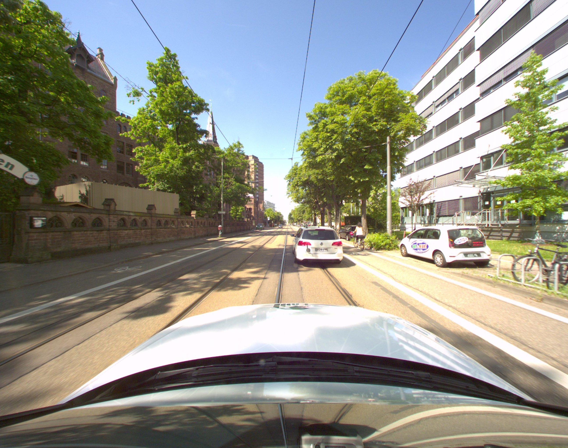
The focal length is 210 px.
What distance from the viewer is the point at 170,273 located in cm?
667

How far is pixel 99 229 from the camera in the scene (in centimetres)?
1101

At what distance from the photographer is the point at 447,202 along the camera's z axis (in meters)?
26.7

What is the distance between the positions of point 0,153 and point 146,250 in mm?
6604

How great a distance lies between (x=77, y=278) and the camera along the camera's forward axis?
251 inches

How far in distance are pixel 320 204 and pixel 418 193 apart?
17.7 meters

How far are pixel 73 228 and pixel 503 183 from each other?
2307cm

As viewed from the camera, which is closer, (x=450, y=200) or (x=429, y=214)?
(x=450, y=200)

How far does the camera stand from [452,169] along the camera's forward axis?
23600mm

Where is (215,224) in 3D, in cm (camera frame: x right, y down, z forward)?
(-994, 25, 2895)

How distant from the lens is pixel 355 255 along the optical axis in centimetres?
1033

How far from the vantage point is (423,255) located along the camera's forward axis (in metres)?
8.68

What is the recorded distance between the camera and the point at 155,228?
51.0 feet

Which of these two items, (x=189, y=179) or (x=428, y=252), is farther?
(x=189, y=179)

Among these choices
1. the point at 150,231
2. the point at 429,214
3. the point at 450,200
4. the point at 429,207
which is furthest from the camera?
the point at 429,207

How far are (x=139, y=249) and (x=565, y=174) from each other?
23.8 metres

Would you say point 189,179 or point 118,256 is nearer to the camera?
point 118,256

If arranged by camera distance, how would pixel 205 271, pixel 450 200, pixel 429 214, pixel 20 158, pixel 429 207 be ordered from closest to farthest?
pixel 205 271 < pixel 20 158 < pixel 450 200 < pixel 429 214 < pixel 429 207

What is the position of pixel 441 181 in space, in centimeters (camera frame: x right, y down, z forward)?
(1828, -491, 2535)

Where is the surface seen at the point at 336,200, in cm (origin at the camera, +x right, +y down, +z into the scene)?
(580, -257, 2519)

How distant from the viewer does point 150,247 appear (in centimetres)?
1339

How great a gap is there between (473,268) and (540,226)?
12.9 metres

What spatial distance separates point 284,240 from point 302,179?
14574mm
